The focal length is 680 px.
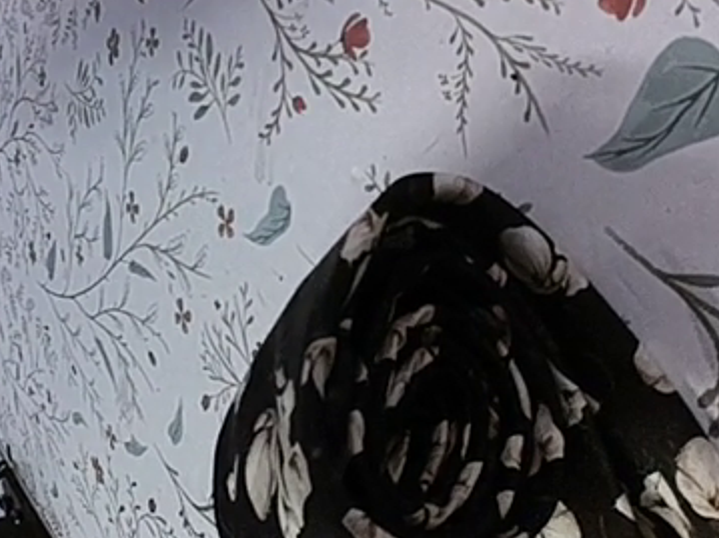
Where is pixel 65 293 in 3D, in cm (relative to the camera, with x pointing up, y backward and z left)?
(-1.6, -39.1, 17.9)

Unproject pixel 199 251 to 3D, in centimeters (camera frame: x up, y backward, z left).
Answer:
(0.7, -25.1, 6.0)

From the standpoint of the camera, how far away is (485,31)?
14.3 cm

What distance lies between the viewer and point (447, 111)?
15.5 cm

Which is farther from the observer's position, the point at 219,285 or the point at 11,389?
the point at 11,389

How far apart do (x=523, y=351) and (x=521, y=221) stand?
0.086 ft

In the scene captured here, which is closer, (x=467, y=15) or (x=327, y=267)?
(x=327, y=267)

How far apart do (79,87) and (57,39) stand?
0.052 meters

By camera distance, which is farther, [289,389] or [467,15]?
[467,15]

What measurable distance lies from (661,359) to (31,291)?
44.6 centimetres

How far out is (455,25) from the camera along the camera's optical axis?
0.149m

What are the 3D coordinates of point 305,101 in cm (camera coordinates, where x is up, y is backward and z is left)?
(4.9, -19.4, 1.5)

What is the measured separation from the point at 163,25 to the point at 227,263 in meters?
0.103

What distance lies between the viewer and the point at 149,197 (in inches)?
11.07

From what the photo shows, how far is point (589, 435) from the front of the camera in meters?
0.126

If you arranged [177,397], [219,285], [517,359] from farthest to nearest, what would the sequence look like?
[177,397]
[219,285]
[517,359]

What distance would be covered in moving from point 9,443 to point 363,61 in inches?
23.69

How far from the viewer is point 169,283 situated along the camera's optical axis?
10.83 inches

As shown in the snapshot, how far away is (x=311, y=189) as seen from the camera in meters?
0.197

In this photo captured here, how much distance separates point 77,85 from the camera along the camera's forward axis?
0.342 meters

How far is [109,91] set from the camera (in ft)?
1.000

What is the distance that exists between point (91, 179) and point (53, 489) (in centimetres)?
29.2

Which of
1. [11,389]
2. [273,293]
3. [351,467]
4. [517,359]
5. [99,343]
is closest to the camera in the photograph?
[351,467]
